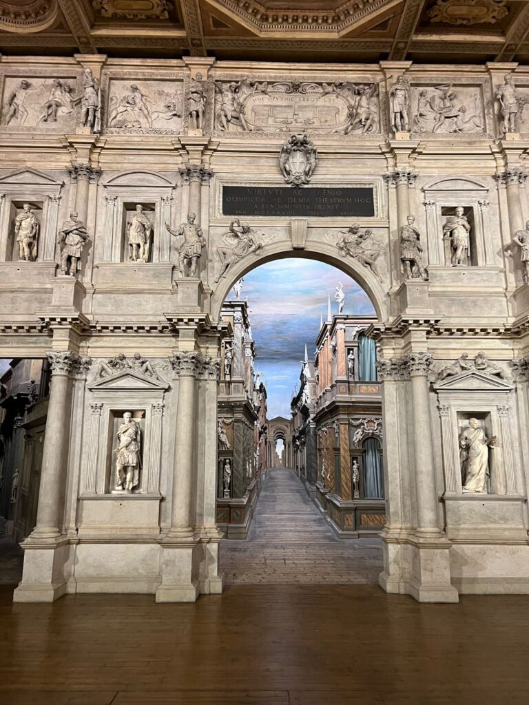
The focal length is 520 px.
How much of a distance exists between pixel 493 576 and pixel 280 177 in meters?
9.59

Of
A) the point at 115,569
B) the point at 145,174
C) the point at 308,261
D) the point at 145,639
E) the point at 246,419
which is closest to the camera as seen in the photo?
the point at 145,639

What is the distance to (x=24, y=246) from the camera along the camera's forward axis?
11484 millimetres

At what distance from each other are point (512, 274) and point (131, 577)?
10.2 metres

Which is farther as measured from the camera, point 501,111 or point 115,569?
point 501,111

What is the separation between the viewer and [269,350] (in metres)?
47.1

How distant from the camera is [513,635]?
7680 millimetres

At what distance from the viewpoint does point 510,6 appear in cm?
1141

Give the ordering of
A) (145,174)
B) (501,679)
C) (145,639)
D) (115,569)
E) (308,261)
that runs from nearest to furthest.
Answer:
(501,679) < (145,639) < (115,569) < (145,174) < (308,261)

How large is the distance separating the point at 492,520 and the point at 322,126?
9546mm

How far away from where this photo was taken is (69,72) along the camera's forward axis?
12352 mm

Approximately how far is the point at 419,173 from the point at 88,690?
11551 millimetres

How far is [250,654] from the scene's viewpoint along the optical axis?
7.01 metres

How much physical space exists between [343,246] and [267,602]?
24.6ft

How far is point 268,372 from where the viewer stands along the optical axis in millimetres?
58438

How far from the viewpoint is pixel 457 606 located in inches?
364

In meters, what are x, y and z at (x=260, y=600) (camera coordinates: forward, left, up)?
(9.58, 0.08, -4.59)

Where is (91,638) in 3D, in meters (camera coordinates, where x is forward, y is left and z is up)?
(7.49, 2.50, -4.13)

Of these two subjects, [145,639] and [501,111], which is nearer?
[145,639]

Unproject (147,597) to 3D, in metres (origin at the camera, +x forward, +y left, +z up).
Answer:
(9.71, 2.19, -4.60)

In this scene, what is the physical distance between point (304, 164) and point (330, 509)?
1506cm

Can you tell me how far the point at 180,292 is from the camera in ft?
34.8

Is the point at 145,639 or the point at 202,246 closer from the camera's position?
the point at 145,639
